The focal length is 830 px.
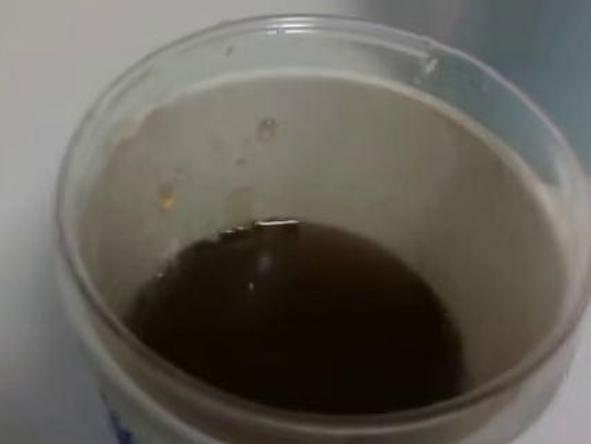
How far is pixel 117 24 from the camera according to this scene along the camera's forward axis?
0.879 feet

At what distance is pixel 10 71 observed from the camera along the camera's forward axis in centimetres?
24.9

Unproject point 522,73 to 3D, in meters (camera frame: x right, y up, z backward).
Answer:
(0.056, 0.037, -0.213)

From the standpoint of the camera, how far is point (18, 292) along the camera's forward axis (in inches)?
7.72

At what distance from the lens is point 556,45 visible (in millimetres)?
205

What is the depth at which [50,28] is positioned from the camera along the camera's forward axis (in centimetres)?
26.3

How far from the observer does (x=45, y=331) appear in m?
0.189

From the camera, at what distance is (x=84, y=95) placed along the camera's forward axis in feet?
0.807

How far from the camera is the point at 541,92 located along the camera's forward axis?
218mm

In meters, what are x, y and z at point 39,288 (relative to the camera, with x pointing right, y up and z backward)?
(-0.061, -0.016, -0.198)

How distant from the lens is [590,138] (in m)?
0.228

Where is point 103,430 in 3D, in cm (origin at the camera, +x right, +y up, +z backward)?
(-4.0, -4.3, -17.3)
